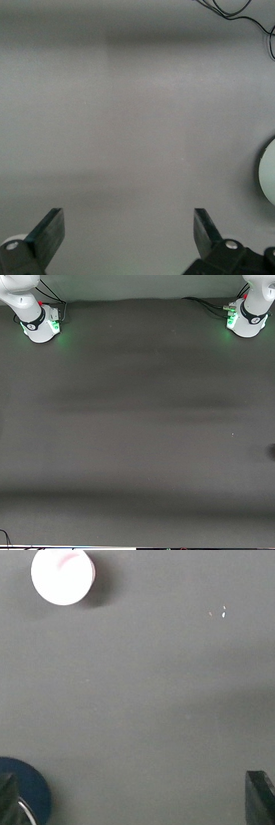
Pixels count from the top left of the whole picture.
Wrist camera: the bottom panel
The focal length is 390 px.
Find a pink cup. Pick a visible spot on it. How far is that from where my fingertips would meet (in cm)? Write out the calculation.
Where the fingertips would meet: pixel (133, 797), depth ≈ 16.4 cm
Pink cup: pixel (63, 573), depth ≈ 48.9 cm
Forward = object depth - fingertip depth = 48.9 - 16.4 = 32.5 cm
Right of the fingertips ≈ -10.8 cm
Down from the fingertips ≈ -15.9 cm
Straight-line distance = √(forward² + right² + down²) = √(32.5² + (-10.8)² + (-15.9)²) = 37.8 cm
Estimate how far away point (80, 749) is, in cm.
61.6
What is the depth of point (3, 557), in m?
0.552
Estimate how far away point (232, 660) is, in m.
0.582
